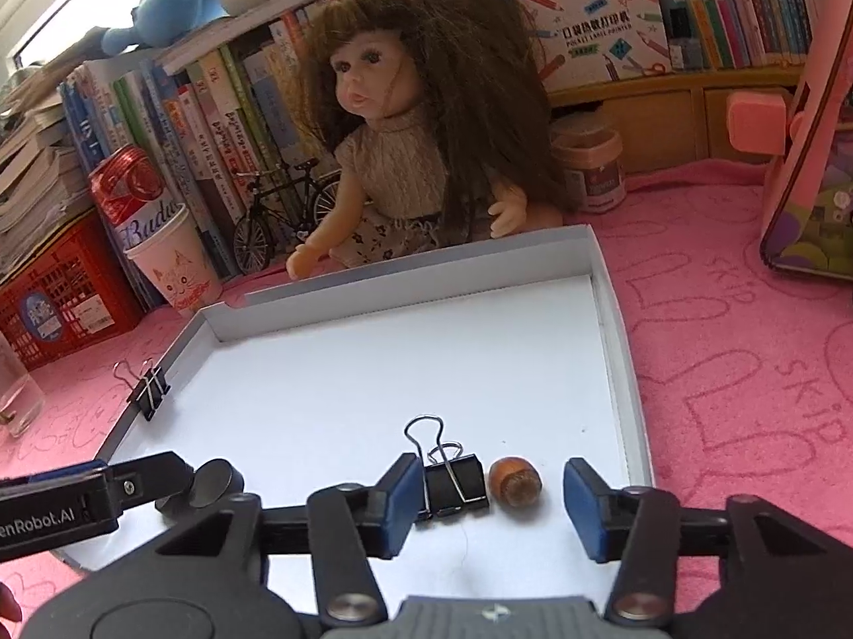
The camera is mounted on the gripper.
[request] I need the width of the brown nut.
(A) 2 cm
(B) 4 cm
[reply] A
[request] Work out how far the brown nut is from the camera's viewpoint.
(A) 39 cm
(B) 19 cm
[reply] B
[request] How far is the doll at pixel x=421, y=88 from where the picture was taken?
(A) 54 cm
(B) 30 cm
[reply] B
